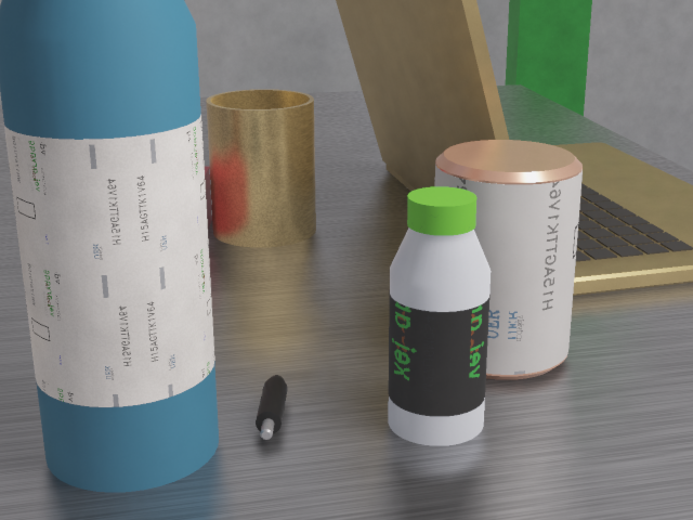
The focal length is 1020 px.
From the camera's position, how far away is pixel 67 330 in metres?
0.404

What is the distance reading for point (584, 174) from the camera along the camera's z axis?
0.841 meters

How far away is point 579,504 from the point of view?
16.31 inches

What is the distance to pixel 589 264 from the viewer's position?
0.642 meters

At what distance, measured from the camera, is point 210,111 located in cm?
69.7

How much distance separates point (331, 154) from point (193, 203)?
55.5 cm

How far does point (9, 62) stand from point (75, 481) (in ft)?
0.571

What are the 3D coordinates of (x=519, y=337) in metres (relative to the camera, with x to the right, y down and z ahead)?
(0.086, 0.039, 0.507)

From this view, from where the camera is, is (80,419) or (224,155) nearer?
(80,419)

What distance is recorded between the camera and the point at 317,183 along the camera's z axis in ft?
2.830

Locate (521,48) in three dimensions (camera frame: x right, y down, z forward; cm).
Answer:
(30.6, -37.0, 176.8)

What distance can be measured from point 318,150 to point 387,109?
17.2 centimetres

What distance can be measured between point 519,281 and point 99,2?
0.240 m

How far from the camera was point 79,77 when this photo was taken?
367 millimetres

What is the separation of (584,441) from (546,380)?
0.061 m

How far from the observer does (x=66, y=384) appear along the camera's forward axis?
413 mm

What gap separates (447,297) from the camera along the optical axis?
17.06 inches

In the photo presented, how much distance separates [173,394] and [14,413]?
0.113 metres

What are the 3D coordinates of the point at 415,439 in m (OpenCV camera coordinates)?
(0.031, 0.081, 0.461)
